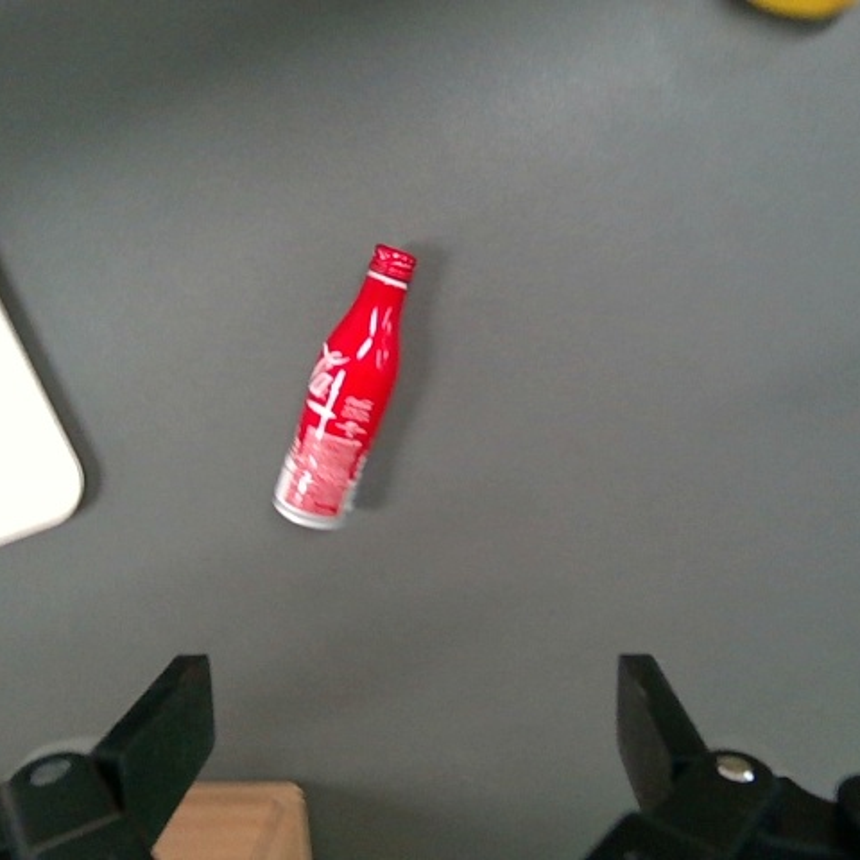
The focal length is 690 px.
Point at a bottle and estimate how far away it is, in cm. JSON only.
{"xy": [357, 368], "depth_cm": 42.1}
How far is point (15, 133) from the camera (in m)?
0.446
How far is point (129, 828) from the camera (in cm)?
7.8
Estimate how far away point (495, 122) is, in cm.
44.3
